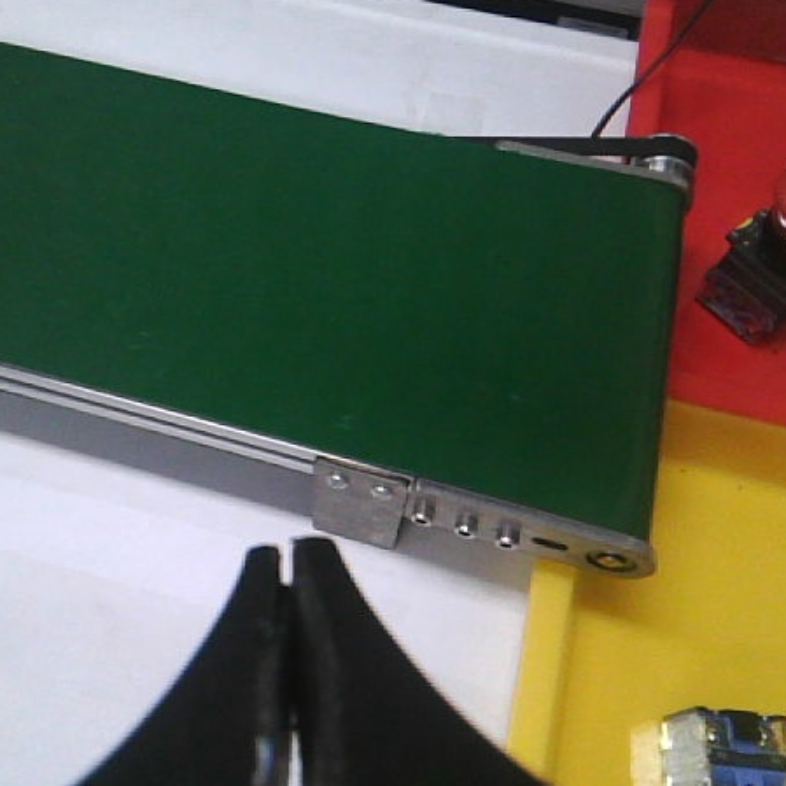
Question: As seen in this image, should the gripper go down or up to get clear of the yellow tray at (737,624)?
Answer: up

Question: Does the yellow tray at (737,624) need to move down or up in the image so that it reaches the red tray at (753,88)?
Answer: up

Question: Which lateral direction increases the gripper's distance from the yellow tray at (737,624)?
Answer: left

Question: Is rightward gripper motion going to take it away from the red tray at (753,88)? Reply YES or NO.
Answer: NO

